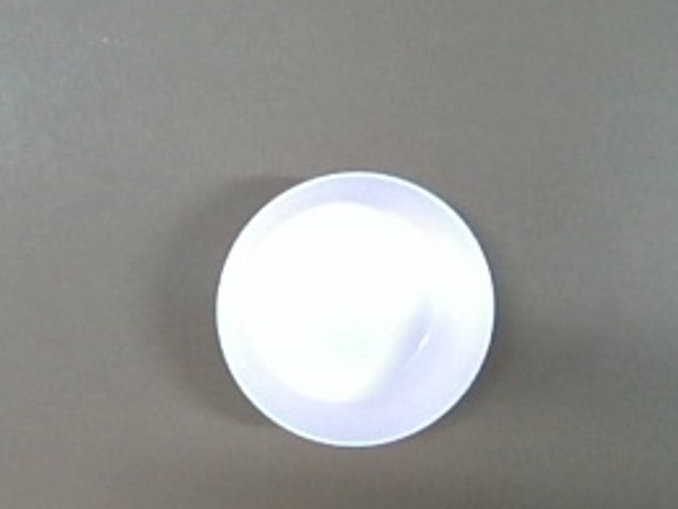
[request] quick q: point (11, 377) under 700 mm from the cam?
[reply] Yes.
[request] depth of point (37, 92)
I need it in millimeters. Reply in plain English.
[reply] Maybe 464 mm.
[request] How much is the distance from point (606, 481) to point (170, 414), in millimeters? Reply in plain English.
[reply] Close to 213 mm.
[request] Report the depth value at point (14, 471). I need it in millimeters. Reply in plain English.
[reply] The depth is 468 mm.
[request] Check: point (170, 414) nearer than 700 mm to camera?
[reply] Yes.
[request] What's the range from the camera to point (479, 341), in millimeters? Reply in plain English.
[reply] It's about 462 mm away.
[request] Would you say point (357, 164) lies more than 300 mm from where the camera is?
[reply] Yes.
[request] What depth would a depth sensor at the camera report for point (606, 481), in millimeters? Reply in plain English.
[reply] About 500 mm.
